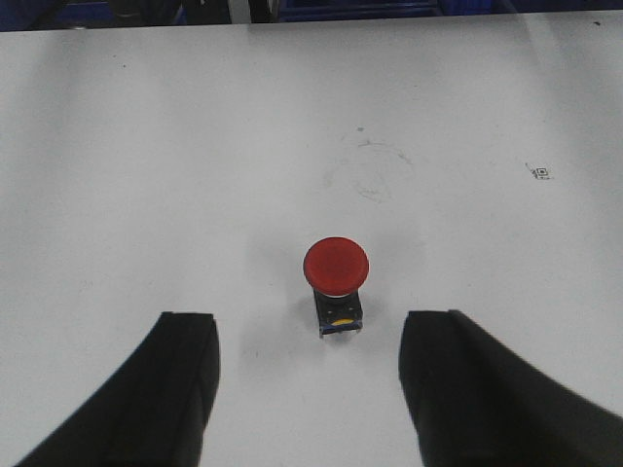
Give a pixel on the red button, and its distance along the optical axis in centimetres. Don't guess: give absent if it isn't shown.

<336, 266>, 28cm

